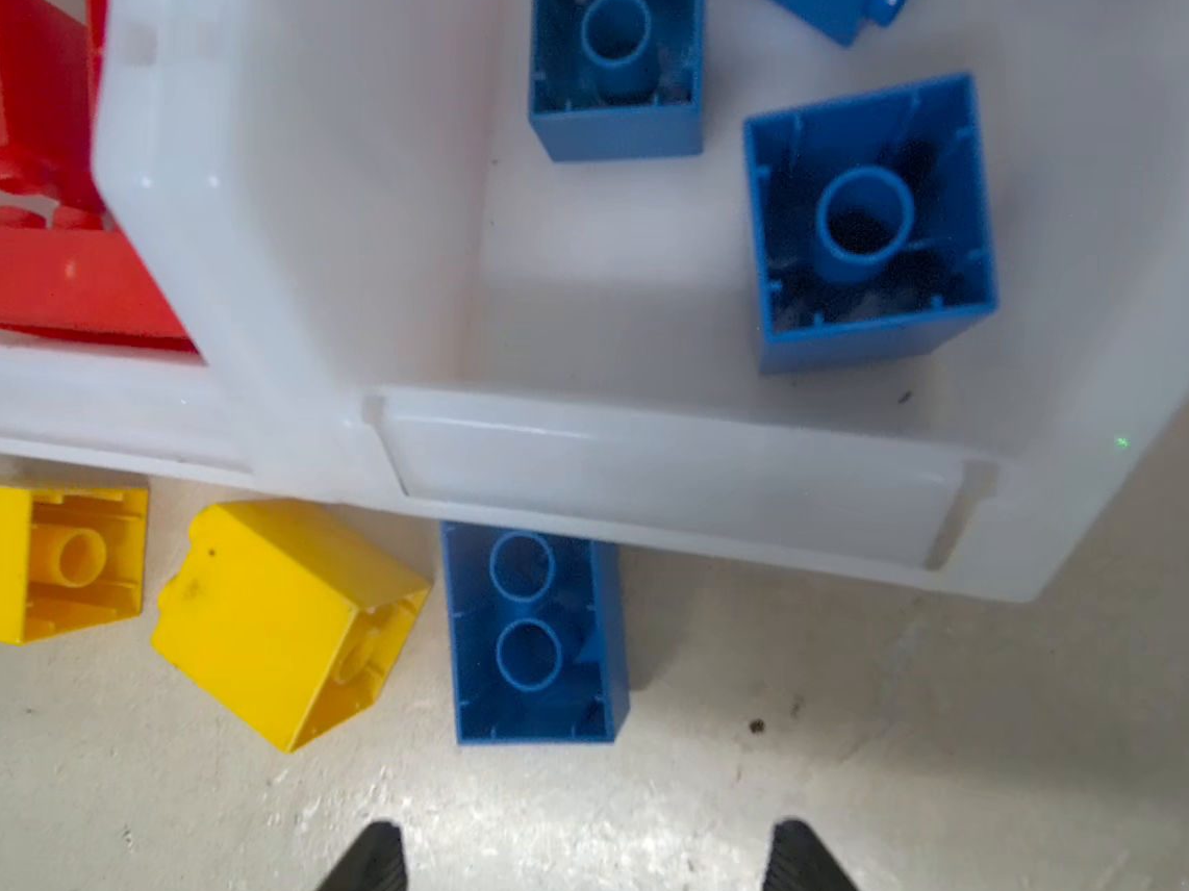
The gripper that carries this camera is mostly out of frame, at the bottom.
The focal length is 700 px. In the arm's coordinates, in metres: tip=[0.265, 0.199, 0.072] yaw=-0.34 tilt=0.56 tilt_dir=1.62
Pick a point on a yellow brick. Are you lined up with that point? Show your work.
Yellow brick: pixel (288, 607)
Spot straight below the gripper: (653, 739)
Offset right in the picture ≈ -0.067 m
Offset up in the picture ≈ 0.028 m
Picture right, in the arm's axes = (cos(yaw), sin(yaw)) = (cos(-0.34), sin(-0.34)) = (0.943, -0.333)
Picture up, in the arm's axes = (-sin(yaw), cos(yaw)) = (0.333, 0.943)
Move = offset right × picture right + offset up × picture up = -0.067 × (0.943, -0.333) + 0.028 × (0.333, 0.943) = (-0.054, 0.049) m
Goal = tip + move = (0.265, 0.199) + (-0.054, 0.049) = (0.211, 0.248) m
Length of the move = √((-0.054)² + 0.049²) = 0.073 m
Lined up (within 0.02 m)? 0.073 ≥ 0.02, so no
